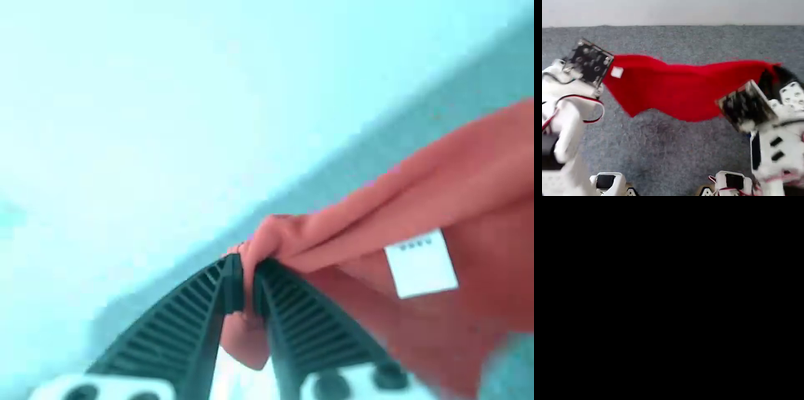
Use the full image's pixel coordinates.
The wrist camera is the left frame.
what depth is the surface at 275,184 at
About 582 millimeters
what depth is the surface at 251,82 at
About 503 millimeters
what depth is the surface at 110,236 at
About 627 millimeters
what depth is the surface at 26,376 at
About 714 millimeters
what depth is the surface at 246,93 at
About 512 millimeters
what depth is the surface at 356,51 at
About 492 millimeters
